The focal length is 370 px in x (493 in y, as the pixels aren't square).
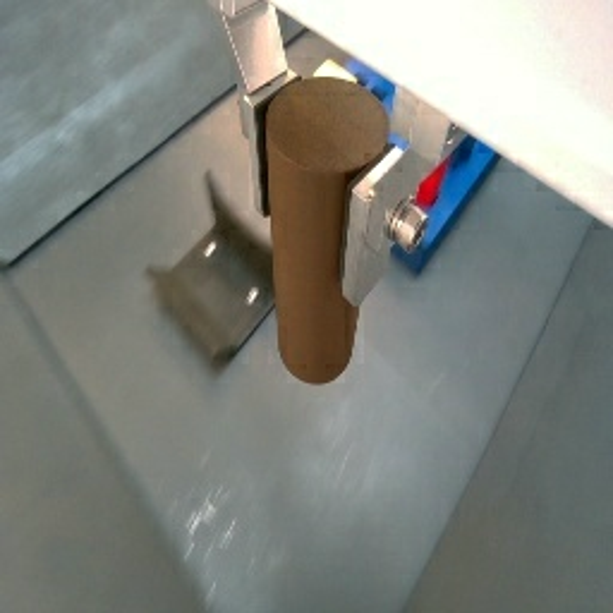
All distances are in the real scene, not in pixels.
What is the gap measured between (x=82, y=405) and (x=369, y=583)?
32.3 centimetres

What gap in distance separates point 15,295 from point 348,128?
493mm

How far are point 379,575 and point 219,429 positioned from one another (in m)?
0.188

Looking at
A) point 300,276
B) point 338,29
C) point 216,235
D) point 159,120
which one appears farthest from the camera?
point 159,120

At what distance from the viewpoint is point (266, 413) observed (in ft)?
1.309

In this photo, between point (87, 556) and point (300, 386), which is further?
point (300, 386)

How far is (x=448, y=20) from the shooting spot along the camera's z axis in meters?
0.066

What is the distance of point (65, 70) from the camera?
1.593ft

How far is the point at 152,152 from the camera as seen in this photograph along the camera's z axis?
54.8 cm

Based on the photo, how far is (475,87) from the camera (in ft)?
0.216

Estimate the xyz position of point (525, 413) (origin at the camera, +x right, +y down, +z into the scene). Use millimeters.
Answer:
(231, 82, 379)

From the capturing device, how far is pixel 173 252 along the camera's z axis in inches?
18.84

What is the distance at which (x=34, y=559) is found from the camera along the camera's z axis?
27.8cm

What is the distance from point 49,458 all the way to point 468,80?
1.297 ft

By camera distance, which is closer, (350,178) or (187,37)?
(350,178)

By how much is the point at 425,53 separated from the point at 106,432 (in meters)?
0.415

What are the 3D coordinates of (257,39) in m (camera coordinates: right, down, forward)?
(-0.014, -0.066, 0.122)

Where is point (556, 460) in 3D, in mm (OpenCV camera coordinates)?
(227, 103, 327)

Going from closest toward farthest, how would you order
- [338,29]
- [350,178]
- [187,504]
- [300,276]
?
[338,29]
[350,178]
[300,276]
[187,504]

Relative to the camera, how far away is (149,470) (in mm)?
375

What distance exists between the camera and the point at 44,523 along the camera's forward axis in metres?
0.297

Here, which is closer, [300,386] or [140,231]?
[300,386]

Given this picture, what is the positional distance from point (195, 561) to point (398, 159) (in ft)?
1.121
